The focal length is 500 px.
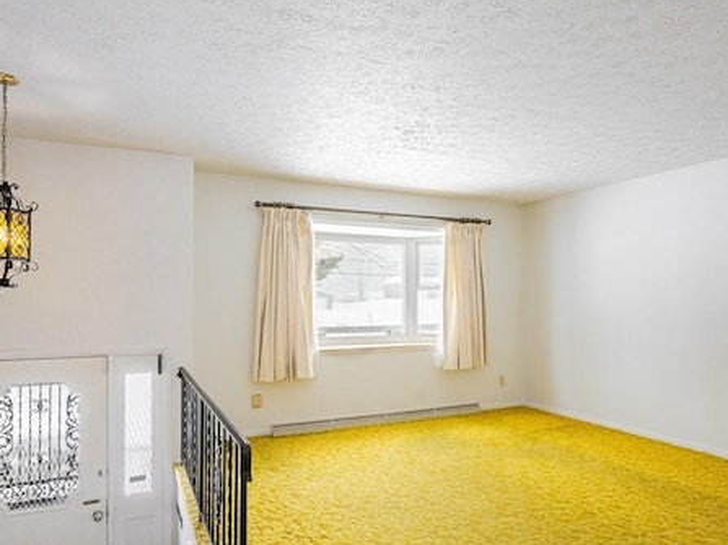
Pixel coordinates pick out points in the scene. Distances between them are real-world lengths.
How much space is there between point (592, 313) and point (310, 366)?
2844 millimetres

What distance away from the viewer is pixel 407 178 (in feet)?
15.2

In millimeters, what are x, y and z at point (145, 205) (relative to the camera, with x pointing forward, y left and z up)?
(3691, 1642, 496)

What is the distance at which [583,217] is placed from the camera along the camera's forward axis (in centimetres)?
529

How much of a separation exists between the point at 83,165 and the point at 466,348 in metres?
3.94

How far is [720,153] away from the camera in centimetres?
405

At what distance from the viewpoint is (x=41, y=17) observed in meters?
1.95

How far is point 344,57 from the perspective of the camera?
2345 mm

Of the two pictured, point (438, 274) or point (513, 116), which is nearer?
point (513, 116)

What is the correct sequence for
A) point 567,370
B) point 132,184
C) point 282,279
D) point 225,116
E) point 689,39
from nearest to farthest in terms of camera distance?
point 689,39 → point 225,116 → point 132,184 → point 282,279 → point 567,370

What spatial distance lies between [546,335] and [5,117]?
5.24 m

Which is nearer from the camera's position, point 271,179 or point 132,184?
point 132,184

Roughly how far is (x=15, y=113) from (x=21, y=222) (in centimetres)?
86

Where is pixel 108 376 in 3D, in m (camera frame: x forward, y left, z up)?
(3.48, 1.85, -0.76)

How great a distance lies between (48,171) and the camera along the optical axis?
3.40 metres

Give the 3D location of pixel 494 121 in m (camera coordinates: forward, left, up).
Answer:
(3.25, -0.79, 0.93)

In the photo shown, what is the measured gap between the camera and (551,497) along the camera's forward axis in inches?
128

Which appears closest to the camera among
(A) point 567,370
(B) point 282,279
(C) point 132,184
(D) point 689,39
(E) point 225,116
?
(D) point 689,39

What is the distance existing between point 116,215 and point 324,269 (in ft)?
6.70

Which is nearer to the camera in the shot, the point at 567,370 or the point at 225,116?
the point at 225,116

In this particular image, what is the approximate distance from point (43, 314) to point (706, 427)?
5135mm

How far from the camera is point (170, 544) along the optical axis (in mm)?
3589

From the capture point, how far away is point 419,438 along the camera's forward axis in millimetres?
4522
